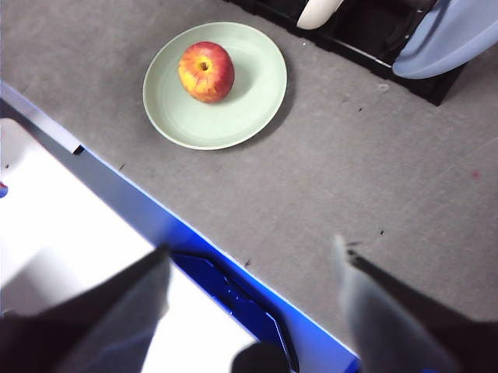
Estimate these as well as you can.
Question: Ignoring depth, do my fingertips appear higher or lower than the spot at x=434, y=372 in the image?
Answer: higher

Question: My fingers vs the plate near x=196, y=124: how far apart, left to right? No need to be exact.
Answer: left by 0.08 m

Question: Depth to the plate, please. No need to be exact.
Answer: around 0.48 m

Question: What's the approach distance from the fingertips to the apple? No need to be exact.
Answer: around 0.35 m

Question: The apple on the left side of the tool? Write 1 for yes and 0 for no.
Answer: 1

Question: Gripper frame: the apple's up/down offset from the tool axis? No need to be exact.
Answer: up by 0.05 m

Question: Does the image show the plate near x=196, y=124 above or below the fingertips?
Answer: above

